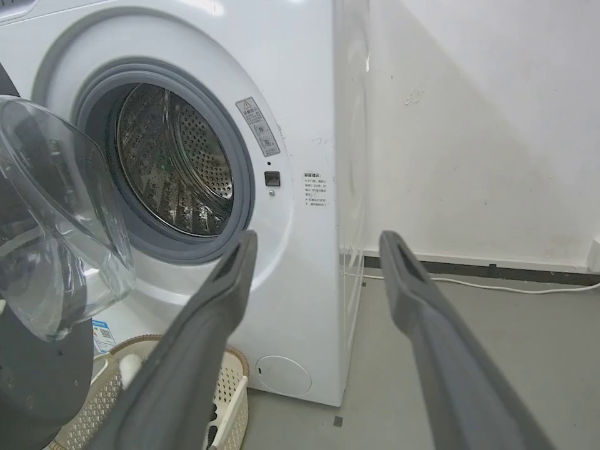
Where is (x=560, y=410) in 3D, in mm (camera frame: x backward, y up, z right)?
(-564, -365, 510)

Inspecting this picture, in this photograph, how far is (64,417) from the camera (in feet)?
0.923

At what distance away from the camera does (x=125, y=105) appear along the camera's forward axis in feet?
1.855

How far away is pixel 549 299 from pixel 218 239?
3.055 ft

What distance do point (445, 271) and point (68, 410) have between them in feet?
3.205

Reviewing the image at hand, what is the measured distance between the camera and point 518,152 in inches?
30.83

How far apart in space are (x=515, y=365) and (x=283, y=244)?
0.619m

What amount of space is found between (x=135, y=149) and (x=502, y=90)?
0.864 m

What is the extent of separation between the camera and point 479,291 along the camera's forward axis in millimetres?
903

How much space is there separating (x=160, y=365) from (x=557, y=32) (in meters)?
0.976

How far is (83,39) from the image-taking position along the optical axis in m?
0.431

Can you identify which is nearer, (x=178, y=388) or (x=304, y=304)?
(x=178, y=388)

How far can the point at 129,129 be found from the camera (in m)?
0.601

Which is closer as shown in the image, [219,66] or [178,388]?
[178,388]

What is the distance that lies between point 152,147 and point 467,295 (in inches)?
36.32

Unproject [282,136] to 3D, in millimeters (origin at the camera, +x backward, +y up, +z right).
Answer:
(-394, 113, -22)

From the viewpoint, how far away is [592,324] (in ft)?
2.427

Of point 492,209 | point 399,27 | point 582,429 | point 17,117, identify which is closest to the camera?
point 17,117

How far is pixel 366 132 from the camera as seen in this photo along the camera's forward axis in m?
0.879

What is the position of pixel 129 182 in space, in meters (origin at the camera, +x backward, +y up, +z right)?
(-0.627, 0.085, -0.345)

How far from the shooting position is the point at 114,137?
57.9 centimetres

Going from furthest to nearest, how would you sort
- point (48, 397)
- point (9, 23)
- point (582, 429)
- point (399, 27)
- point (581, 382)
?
point (399, 27), point (581, 382), point (582, 429), point (9, 23), point (48, 397)

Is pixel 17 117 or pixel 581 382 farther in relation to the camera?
pixel 581 382
